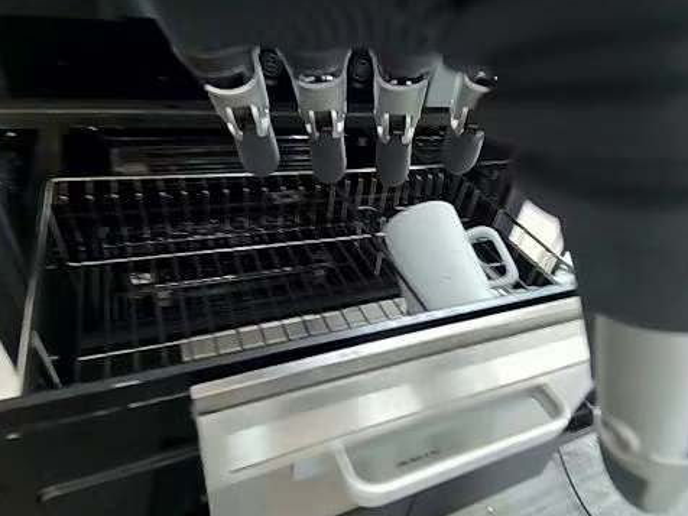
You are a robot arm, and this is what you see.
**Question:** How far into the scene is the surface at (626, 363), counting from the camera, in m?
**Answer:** about 0.056 m

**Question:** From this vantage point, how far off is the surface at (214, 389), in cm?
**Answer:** about 20.1 cm

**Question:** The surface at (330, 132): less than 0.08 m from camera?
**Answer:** no

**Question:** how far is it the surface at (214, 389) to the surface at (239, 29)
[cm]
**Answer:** about 16.1 cm

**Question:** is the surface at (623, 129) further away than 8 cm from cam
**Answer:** no

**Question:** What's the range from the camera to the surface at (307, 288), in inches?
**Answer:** about 21.2 in

